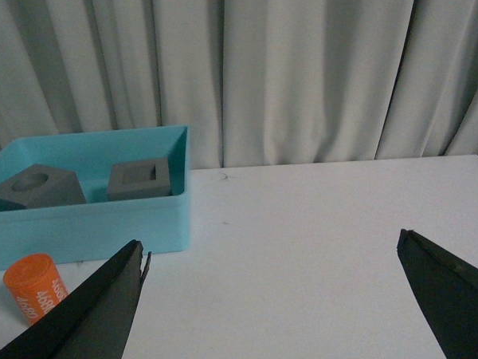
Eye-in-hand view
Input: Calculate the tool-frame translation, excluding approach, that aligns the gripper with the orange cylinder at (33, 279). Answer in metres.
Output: 0.213 metres left, then 0.188 metres down
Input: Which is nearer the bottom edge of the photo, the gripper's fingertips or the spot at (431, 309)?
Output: the spot at (431, 309)
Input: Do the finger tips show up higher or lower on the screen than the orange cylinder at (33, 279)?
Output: higher
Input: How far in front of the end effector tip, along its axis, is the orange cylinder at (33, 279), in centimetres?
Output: 14.7 centimetres
